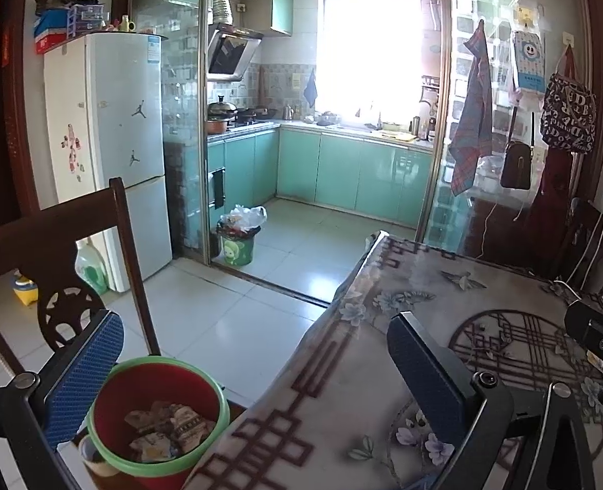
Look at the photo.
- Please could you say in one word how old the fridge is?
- Unknown
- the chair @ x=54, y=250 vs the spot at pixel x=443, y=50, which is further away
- the spot at pixel x=443, y=50
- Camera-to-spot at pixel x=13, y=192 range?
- approximately 142.7 centimeters
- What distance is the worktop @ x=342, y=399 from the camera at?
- approximately 41.6 centimeters
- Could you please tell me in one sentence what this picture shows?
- It shows a home dining area, seen past a gripper's fingers, with an opening through to a kitchen.
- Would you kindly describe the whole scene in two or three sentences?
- A table with a patterned, floral covering stands in the foreground beside a dark wooden chair and a red and green bin, with black and blue gripper fingers reaching into view. Behind them, a white fridge stands to the left of an opening into a bright kitchen with turquoise cabinets. A cloth and some bags hang on the right.
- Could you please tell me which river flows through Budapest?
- The Danube
